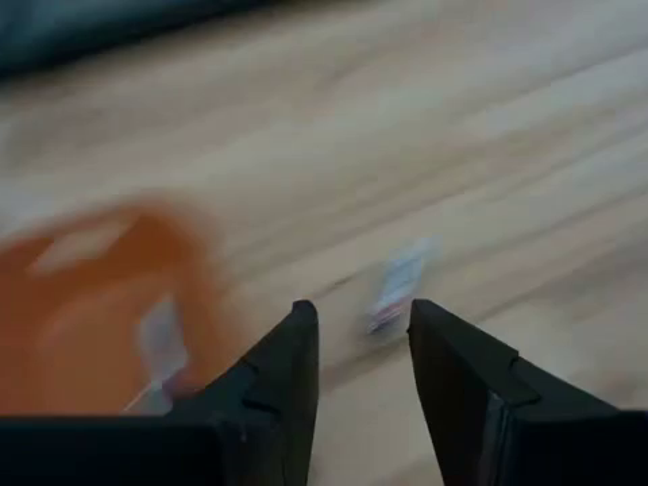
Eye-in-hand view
the spot at pixel (185, 149) further from lens than the spot at pixel (438, 64)

No

Tell me how far into the scene the spot at pixel (280, 308) sits, measured from the camera. Measure in inches.

Around 9.0 inches

Tell me whether the spot at pixel (427, 393) is closer to the camera than the spot at pixel (218, 304).

Yes

Give me the depth of the spot at pixel (213, 258). Measure in inches.

Around 9.4 inches

Where along the depth axis is the spot at pixel (131, 191), counting from the camera? Measure in inches.

Around 9.9 inches

Give an estimate of the distance between the spot at pixel (438, 64) and the spot at pixel (185, 149). Measure in inches.

Around 7.1 inches

